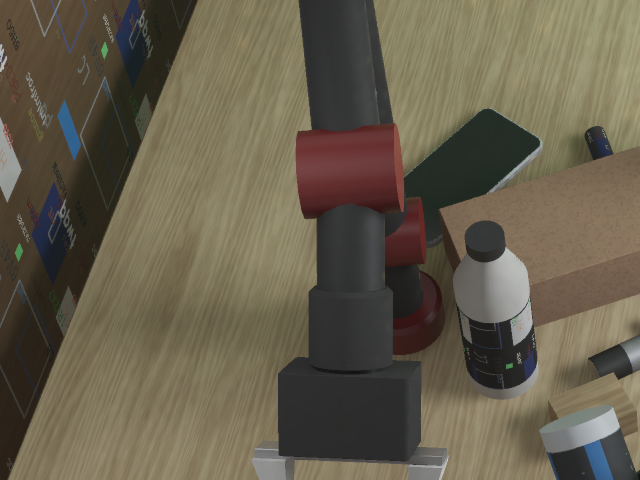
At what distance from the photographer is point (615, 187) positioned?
1693 mm

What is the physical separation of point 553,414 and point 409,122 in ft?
1.17

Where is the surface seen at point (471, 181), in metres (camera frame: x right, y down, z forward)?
(0.132, -0.051, 1.787)

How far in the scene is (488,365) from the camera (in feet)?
5.30

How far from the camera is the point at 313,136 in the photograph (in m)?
1.22

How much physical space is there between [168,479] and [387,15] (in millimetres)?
530

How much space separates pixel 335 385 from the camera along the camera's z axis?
1217 mm

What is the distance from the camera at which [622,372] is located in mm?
1631

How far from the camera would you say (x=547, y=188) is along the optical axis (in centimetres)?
170.3

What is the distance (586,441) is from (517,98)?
480 millimetres

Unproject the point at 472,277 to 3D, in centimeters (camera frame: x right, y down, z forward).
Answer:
(11.5, 2.8, 154.9)

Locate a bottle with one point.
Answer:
[495,315]

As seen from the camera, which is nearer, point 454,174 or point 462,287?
point 462,287

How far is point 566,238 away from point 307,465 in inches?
11.00

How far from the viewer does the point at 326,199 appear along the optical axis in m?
1.21

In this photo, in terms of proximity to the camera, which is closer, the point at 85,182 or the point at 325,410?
the point at 325,410

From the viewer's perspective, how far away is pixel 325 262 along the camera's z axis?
1.22 meters

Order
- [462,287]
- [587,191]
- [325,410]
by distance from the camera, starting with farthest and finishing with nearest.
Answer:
[587,191]
[462,287]
[325,410]
